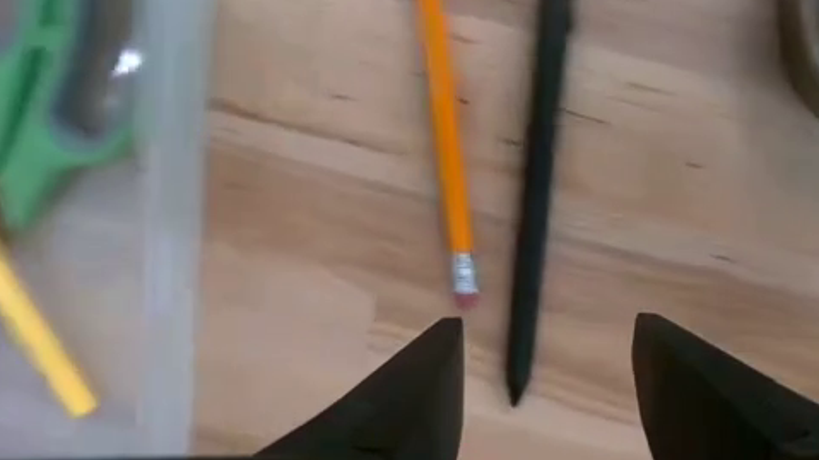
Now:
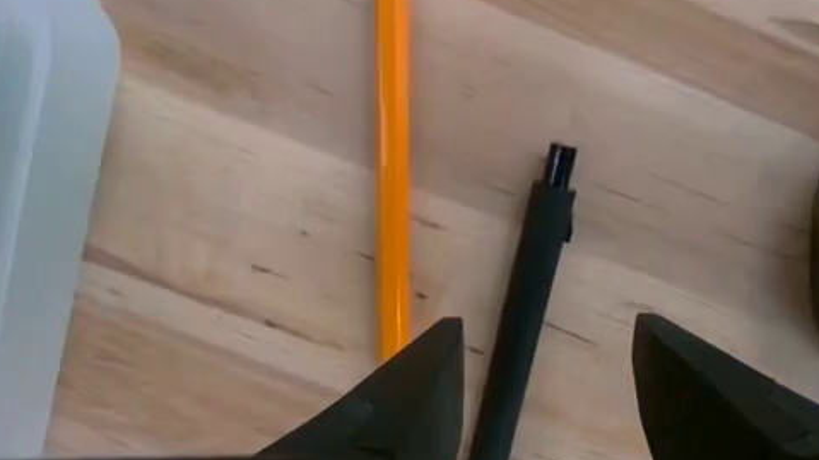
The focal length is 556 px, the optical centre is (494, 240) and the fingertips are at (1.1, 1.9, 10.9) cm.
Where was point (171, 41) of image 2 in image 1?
out of view
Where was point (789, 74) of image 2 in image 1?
out of view
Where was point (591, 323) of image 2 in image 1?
[603, 105]
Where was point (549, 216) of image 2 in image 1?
[556, 13]
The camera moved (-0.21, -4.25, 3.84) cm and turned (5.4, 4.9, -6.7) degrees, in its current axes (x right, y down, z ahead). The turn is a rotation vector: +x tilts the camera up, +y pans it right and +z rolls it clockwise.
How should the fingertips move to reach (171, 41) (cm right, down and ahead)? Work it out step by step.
Match in image 1: out of view, so can't triangulate
Depth ≈ 12.6 cm
Right of the camera = (x − centre x) × depth ÷ focal length = (171 − 494) × 12.6 ÷ 556 = -7.3 cm
Down from the camera = (y − centre y) × depth ÷ focal length = (41 − 240) × 12.6 ÷ 556 = -4.5 cm
Offset = (right, down, depth) − fingertips = (-7.3, -4.5, 12.6) − (1.1, 1.9, 10.9) = (-8.4, -6.4, 1.7) cm
Would the fingertips close on that exact spot? no
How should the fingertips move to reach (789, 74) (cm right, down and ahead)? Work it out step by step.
Match in image 1: out of view, so can't triangulate
Depth ≈ 12.6 cm
Right of the camera = (x − centre x) × depth ÷ focal length = (789 − 494) × 12.6 ÷ 556 = 6.7 cm
Down from the camera = (y − centre y) × depth ÷ focal length = (74 − 240) × 12.6 ÷ 556 = -3.8 cm
Offset = (right, down, depth) − fingertips = (6.7, -3.8, 12.6) − (1.1, 1.9, 10.9) = (5.6, -5.7, 1.7) cm
Would the fingertips close on that exact spot? no
